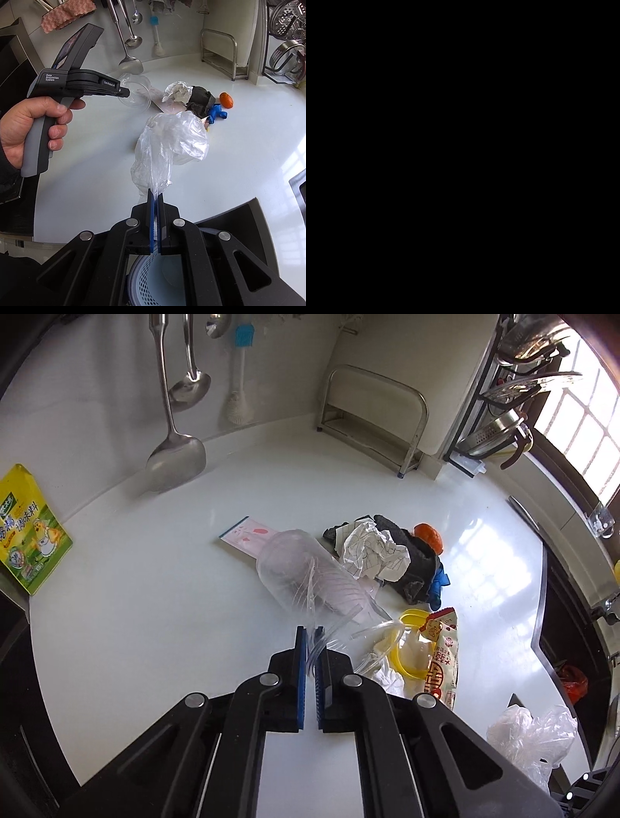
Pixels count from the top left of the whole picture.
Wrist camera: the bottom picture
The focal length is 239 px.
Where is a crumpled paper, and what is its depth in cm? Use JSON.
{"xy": [374, 550], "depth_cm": 21.0}
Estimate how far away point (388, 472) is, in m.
0.406
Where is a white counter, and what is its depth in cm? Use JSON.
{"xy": [155, 624], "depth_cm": 20.4}
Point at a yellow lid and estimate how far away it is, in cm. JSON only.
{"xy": [407, 651], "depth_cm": 21.6}
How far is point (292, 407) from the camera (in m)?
0.391
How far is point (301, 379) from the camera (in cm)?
34.6
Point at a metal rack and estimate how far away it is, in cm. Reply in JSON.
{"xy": [372, 419], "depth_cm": 36.9}
